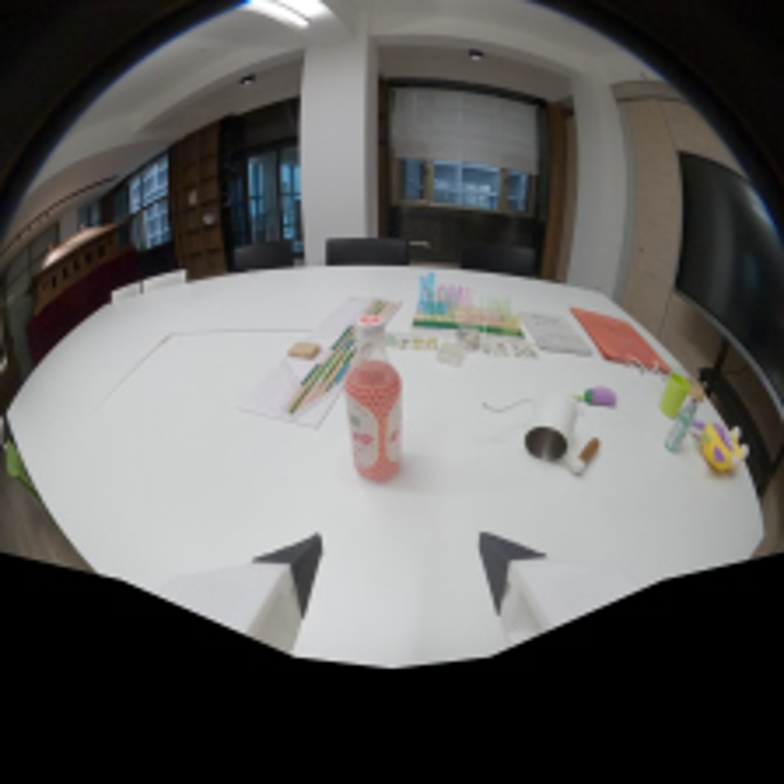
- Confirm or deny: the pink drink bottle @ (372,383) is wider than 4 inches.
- No.
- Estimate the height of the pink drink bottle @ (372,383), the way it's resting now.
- It stands 8.5 inches high.
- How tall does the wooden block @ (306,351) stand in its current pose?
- Its top is 0.8 inches up.
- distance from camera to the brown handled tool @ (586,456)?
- Roughly 15.9 inches from the viewpoint.
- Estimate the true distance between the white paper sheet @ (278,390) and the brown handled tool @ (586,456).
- Just about 22.3 inches.
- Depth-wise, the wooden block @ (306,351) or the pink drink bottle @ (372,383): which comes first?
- The pink drink bottle sits closer.
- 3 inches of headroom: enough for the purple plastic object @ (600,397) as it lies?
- Yes.
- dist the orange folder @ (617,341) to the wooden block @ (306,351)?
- About 36.1 inches.
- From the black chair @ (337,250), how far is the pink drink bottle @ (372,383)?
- Close to 63.7 inches.
